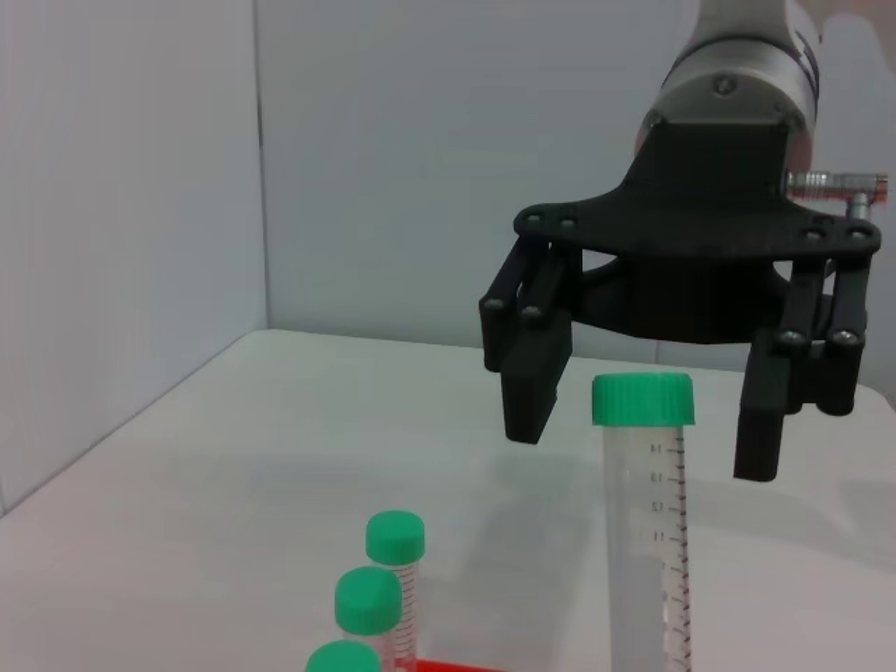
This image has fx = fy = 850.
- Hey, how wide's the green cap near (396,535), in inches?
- About 0.8 inches across.
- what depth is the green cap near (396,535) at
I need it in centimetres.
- Around 29.6 centimetres.
